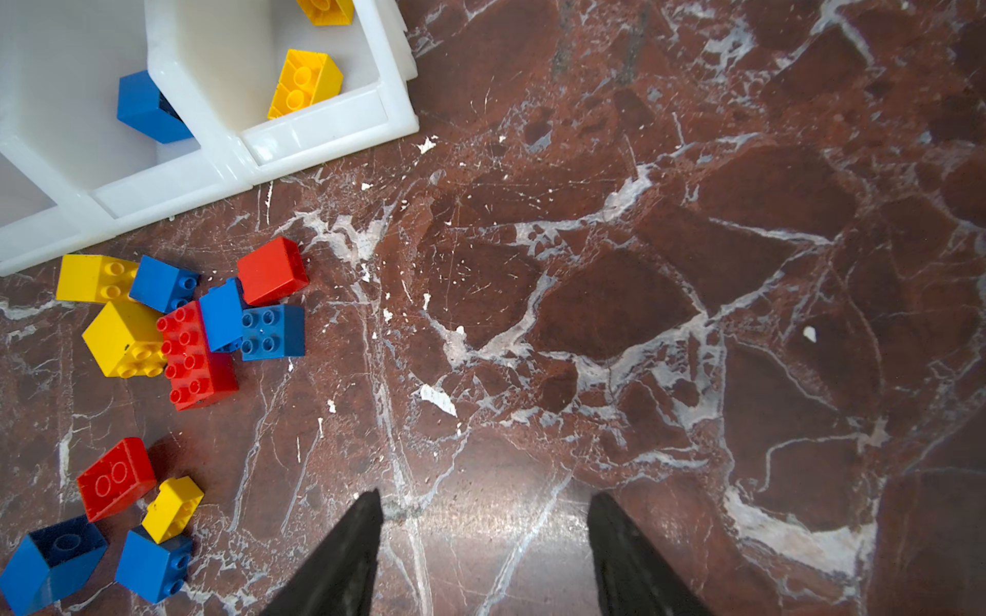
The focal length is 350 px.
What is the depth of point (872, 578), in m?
0.16
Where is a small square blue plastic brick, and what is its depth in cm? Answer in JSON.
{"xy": [272, 326], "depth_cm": 22.4}
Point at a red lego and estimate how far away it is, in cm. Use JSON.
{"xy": [118, 480], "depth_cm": 23.5}
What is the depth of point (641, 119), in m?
0.21
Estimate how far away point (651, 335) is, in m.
0.19
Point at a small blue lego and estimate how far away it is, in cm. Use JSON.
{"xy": [152, 570], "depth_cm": 22.7}
